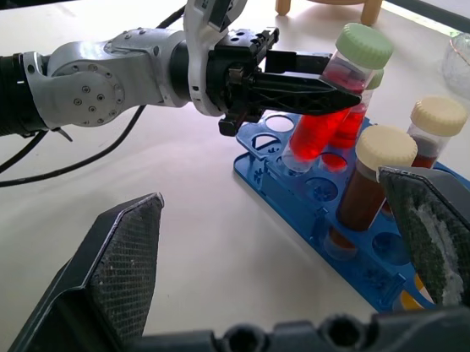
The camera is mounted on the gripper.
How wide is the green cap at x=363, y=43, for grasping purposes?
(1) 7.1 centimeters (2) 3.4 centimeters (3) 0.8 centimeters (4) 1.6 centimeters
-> (2)
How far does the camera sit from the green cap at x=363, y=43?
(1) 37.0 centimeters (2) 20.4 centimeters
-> (2)
